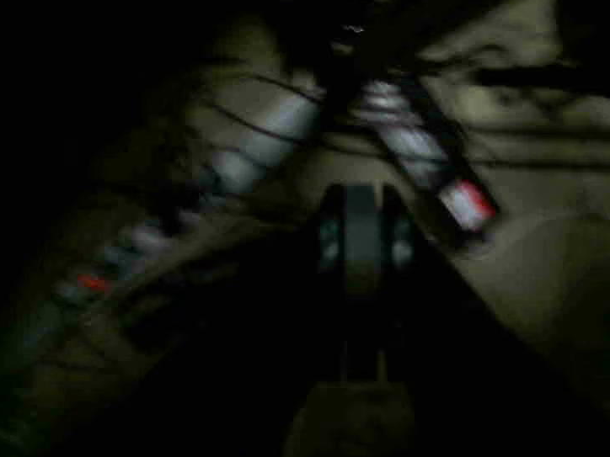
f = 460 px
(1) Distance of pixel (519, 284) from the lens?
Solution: 383 mm.
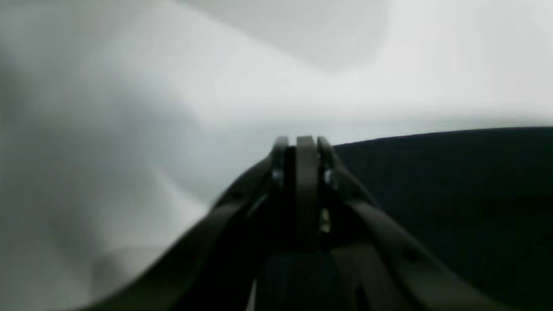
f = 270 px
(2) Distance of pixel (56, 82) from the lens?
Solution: 223 mm.
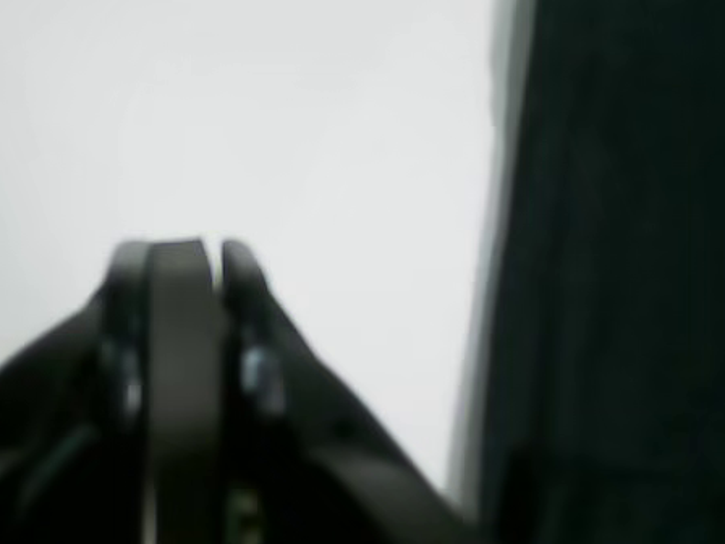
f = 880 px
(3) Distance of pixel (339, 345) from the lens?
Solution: 207 mm.
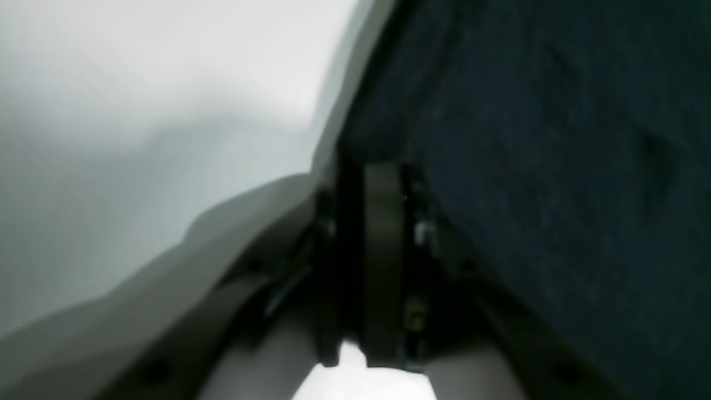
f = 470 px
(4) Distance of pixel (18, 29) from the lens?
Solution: 102 mm.
